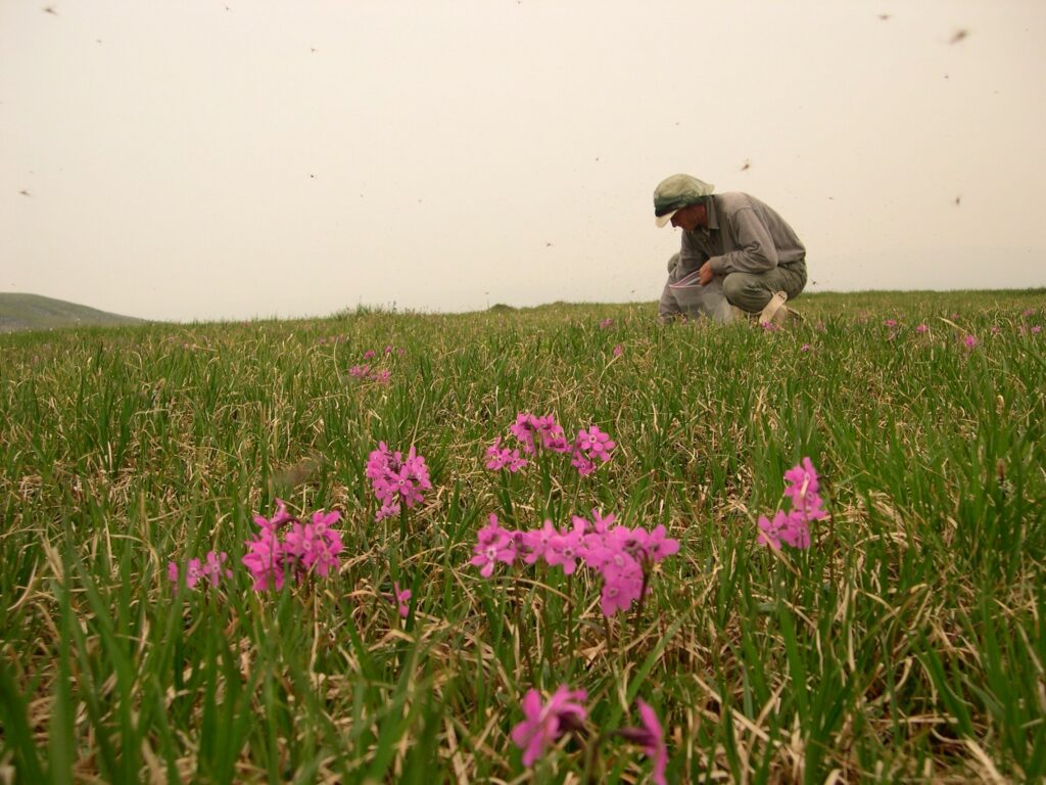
Say the depth of the gray trousers @ column 729, row 291. (Unit: metres)
=> 4.39 meters
Say the depth of the man crouching @ column 727, row 255. (Unit: metres)
=> 4.37 meters
Say the depth of the spot at column 910, row 498. (Unit: metres)
=> 1.74 meters
Say the depth of the spot at column 638, row 552. (Unit: metres)
=> 1.41 meters
Say the depth of the spot at column 738, row 468. (Unit: metres)
=> 2.00 meters
Say the depth of the spot at column 951, row 554. (Unit: metres)
=> 1.61 meters
